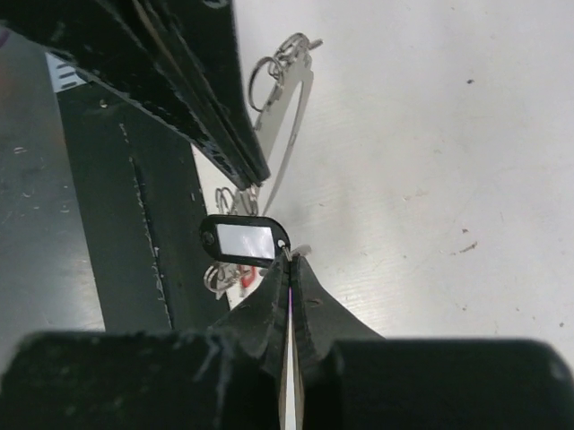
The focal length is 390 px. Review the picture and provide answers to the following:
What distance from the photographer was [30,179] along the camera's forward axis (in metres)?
0.399

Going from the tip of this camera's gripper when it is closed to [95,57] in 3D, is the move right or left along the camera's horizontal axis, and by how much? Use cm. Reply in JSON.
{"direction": "left", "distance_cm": 4.6}

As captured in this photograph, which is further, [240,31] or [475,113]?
[240,31]

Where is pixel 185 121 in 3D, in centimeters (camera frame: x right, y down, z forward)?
(-3.0, -2.8, 11.7)

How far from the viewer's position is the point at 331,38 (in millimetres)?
376

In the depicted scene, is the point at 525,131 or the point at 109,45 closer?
the point at 109,45

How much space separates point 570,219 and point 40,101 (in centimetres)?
53.2

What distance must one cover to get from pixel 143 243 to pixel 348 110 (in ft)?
0.782

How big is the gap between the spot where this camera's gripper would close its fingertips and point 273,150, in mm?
242

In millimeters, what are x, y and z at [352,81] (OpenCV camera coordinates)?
(64, -128, 372)

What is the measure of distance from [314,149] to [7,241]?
1.072 feet

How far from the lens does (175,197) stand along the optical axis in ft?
1.260

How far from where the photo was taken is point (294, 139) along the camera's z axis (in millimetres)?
375

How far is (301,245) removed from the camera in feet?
1.215

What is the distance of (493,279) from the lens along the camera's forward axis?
0.353 m

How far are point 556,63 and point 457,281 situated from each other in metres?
0.225

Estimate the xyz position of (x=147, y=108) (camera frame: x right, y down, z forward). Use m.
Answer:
(-0.039, -0.030, 0.109)

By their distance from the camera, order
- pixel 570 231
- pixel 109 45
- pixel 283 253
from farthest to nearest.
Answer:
pixel 570 231 > pixel 283 253 > pixel 109 45

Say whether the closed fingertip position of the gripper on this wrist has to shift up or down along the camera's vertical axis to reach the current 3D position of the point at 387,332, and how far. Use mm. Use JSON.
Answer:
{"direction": "down", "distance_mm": 91}

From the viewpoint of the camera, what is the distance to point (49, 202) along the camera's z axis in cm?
39.6

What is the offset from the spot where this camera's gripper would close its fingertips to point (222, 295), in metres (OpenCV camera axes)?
(-0.063, 0.059, 0.226)

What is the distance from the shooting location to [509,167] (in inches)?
14.01

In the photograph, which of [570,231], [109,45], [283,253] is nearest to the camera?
[109,45]

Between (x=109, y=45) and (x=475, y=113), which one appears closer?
(x=109, y=45)

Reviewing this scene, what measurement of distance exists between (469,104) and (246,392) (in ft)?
1.262

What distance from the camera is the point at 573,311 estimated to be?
0.345 metres

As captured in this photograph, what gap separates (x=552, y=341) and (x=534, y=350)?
39.7cm
